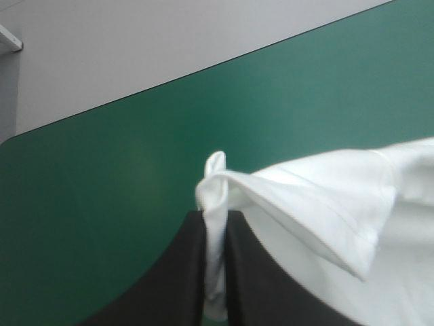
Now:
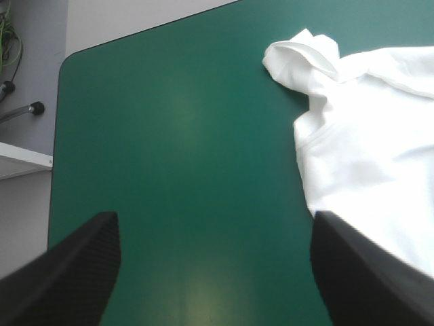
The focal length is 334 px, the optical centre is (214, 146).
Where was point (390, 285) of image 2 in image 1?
on the gripper
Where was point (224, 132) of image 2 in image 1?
[165, 209]
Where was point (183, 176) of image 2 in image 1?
[125, 260]
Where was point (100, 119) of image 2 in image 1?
[36, 204]
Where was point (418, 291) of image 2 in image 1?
on the gripper
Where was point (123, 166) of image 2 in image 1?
[61, 254]
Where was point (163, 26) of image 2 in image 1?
[101, 106]
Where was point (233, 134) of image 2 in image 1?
[175, 209]
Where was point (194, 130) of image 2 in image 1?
[135, 209]
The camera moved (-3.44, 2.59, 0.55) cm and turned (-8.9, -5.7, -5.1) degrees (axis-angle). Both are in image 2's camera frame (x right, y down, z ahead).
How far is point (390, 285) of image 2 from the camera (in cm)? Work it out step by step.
Match in image 1: it moves with the camera, so can't triangulate
Estimated depth ≈ 7.3 cm
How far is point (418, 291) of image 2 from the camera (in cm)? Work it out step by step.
Match in image 1: it moves with the camera, so can't triangulate
Estimated depth ≈ 7.0 cm
